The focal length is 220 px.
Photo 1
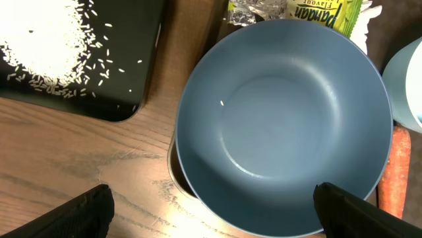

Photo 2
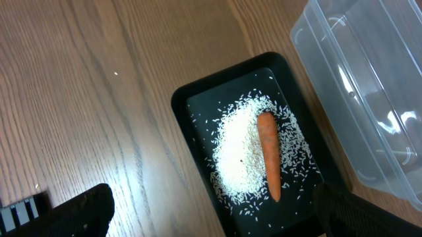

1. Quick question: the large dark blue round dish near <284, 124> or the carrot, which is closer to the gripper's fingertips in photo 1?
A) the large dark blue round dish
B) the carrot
A
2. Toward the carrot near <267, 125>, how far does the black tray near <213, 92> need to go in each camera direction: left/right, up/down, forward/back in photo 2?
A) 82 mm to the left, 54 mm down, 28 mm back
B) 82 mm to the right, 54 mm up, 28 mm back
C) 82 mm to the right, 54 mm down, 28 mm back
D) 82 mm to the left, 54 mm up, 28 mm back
C
